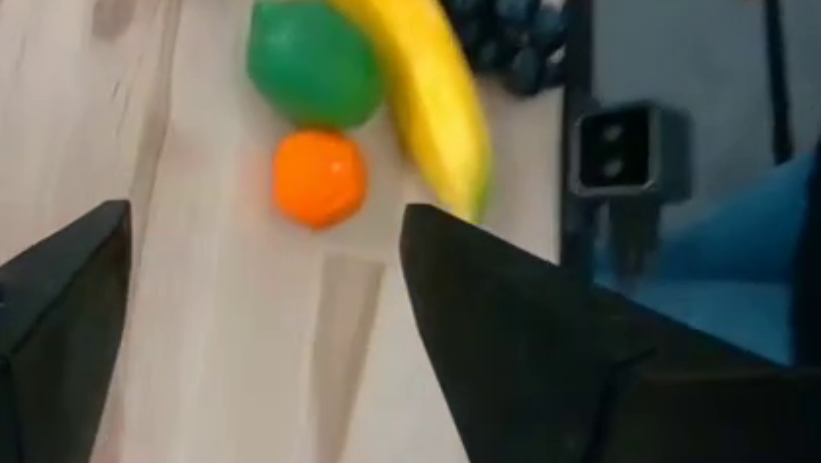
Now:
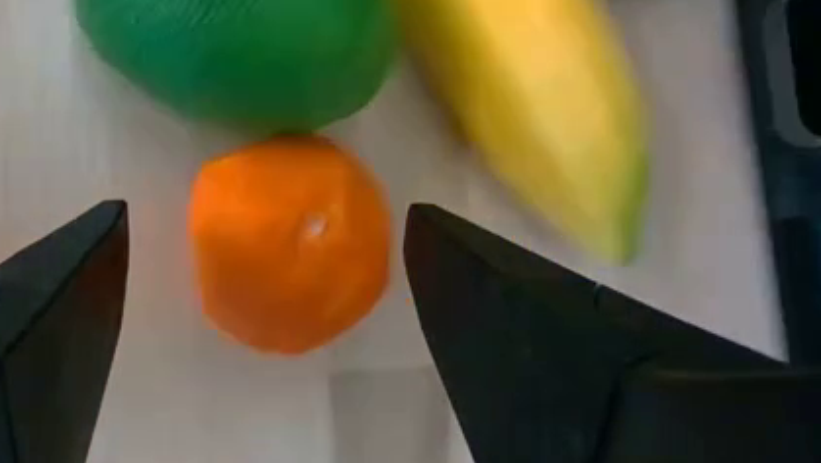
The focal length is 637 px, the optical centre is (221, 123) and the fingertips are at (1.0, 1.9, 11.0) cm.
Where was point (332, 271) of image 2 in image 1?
[337, 190]
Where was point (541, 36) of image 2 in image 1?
[449, 107]
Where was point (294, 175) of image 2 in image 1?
[332, 142]
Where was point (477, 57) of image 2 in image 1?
[416, 111]
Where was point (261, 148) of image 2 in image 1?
[315, 132]
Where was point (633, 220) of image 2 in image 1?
[482, 202]
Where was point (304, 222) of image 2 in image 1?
[330, 166]
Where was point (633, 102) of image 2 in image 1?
[486, 146]
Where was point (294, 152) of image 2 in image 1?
[330, 136]
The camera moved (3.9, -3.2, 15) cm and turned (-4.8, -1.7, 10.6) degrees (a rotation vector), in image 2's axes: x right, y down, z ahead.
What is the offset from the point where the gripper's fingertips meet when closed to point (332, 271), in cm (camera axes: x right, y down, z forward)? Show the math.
In image 1: (337, 190)
Lens distortion: small
Corrected for the turn = (337, 190) rotated by (4.8, 1.7, -10.6) degrees = (362, 113)
Disparity in y = 113 − 271 = -158 px
Pixels from centre = 113 − 123 = -10 px
Depth = (focal length × move down − pixels from centre × move ahead) / disparity = (637 × (-3.2) − (-10) × 15) / (-158) = (-2038.4 − (-150)) / (-158) = -1888.4 / (-158) = 12.0 cm
Right of the camera = (x − centre x) × depth / focal length = (332 − 221) × 12.0 / 637 = 2.1 cm
Down from the camera = (y − centre y) × depth / focal length = (271 − 123) × 12.0 / 637 = 2.8 cm
From the fingertips = (right, down, depth) − fingertips = (2.1, 2.8, 12.0) − (1.0, 1.9, 11.0) = (1.1, 0.9, 1.0) cm
Between the fingers? maybe
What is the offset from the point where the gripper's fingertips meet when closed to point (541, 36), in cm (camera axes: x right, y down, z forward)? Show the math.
In image 1: (449, 107)
Lens distortion: small
Corrected for the turn = (449, 107) rotated by (4.8, 1.7, -10.6) degrees = (461, 9)
Disparity in x = 461 − 541 = -80 px
Pixels from centre = 461 − 221 = 240 px
Depth = (focal length × move right − pixels from centre × move ahead) / disparity = (637 × 3.9 − 240 × 15) / (-80) = (2484.3 − 3600) / (-80) = -1115.7 / (-80) = 13.9 cm
Right of the camera = (x − centre x) × depth / focal length = (541 − 221) × 13.9 / 637 = 7.0 cm
Down from the camera = (y − centre y) × depth / focal length = (36 − 123) × 13.9 / 637 = -1.9 cm
From the fingertips = (right, down, depth) − fingertips = (7.0, -1.9, 13.9) − (1.0, 1.9, 11.0) = (6.0, -3.8, 2.9) cm
Between the fingers? no
